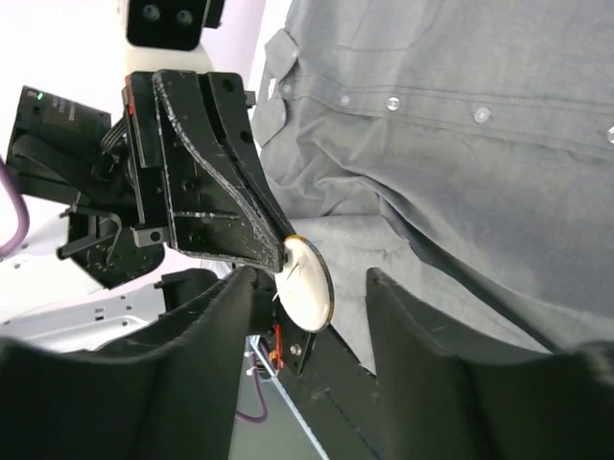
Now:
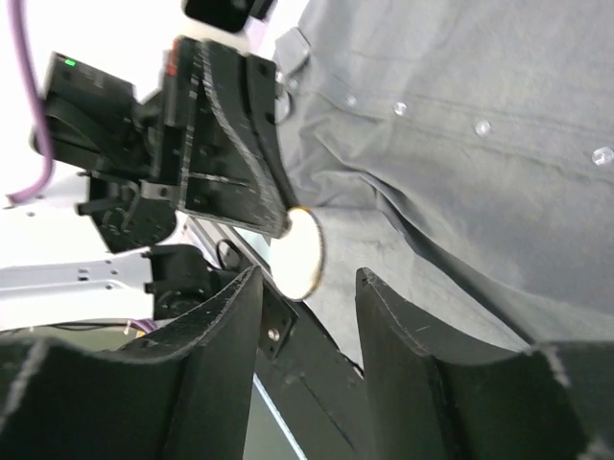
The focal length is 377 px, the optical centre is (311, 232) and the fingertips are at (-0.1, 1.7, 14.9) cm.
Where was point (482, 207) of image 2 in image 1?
[489, 204]
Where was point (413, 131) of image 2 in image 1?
[410, 126]
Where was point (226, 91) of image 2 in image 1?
[193, 121]
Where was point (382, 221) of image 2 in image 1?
[385, 229]
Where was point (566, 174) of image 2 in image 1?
[580, 158]
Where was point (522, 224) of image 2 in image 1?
[535, 220]
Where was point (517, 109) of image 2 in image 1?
[517, 90]
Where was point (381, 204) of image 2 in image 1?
[384, 209]
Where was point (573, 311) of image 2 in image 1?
[596, 322]
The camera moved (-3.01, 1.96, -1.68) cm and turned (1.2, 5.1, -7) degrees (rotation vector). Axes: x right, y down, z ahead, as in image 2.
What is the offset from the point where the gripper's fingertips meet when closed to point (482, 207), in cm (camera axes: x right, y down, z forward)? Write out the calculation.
Match in image 1: (489, 204)
Lens distortion: small
With the camera's turn undone = (489, 204) rotated by (-1.2, -5.1, 7) degrees = (451, 232)
Parallax in x = 451 − 482 = -31 px
Pixels from centre = 451 − 311 = 140 px
Depth = (focal length × move right − pixels from centre × move ahead) / parallax = (377 × (-3.01) − 140 × (-1.68)) / (-31) = (-1134.77 − (-235.2)) / (-31) = -899.57 / (-31) = 29.0 cm
Right of the camera = (x − centre x) × depth / focal length = (482 − 311) × 29.0 / 377 = 13.2 cm
Down from the camera = (y − centre y) × depth / focal length = (207 − 232) × 29.0 / 377 = -1.9 cm
Offset = (right, down, depth) − fingertips = (13.2, -1.9, 29.0) − (-0.1, 1.7, 14.9) = (13.3, -3.6, 14.1) cm
Between the fingers? no
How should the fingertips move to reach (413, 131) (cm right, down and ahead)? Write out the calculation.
Match in image 1: (410, 126)
Lens distortion: small
With the camera's turn undone = (410, 126) rotated by (-1.2, -5.1, 7) degrees = (386, 147)
Parallax in x = 386 − 413 = -27 px
Pixels from centre = 386 − 311 = 75 px
Depth = (focal length × move right − pixels from centre × move ahead) / parallax = (377 × (-3.01) − 75 × (-1.68)) / (-27) = (-1134.77 − (-126)) / (-27) = -1008.77 / (-27) = 37.4 cm
Right of the camera = (x − centre x) × depth / focal length = (413 − 311) × 37.4 / 377 = 10.1 cm
Down from the camera = (y − centre y) × depth / focal length = (131 − 232) × 37.4 / 377 = -10.0 cm
Offset = (right, down, depth) − fingertips = (10.1, -10.0, 37.4) − (-0.1, 1.7, 14.9) = (10.2, -11.7, 22.5) cm
Between the fingers? no
